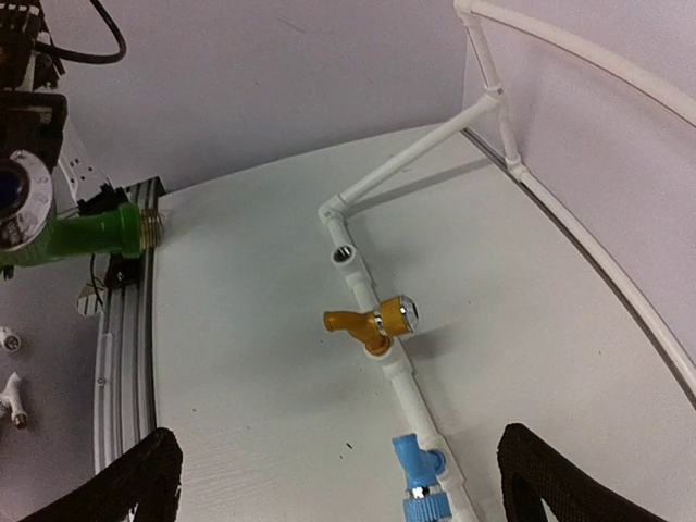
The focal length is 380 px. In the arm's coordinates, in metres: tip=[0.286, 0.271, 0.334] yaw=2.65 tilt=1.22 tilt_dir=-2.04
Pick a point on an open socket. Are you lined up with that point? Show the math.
Open socket: pixel (343, 258)
Spot straight below the gripper: (362, 521)
Offset right in the picture ≈ -0.015 m
Offset up in the picture ≈ 0.332 m
Picture right, in the arm's axes = (cos(yaw), sin(yaw)) = (cos(2.65), sin(2.65)) = (-0.882, 0.472)
Picture up, in the arm's axes = (-sin(yaw), cos(yaw)) = (-0.472, -0.882)
Move = offset right * picture right + offset up * picture up = -0.015 * (-0.882, 0.472) + 0.332 * (-0.472, -0.882) = (-0.143, -0.300) m
Target = tip + move = (0.286, 0.271) + (-0.143, -0.300) = (0.143, -0.029) m
Length of the move = sqrt((-0.143)^2 + (-0.300)^2) = 0.332 m
Lined up (within 0.02 m)? 0.332 >= 0.02, so no
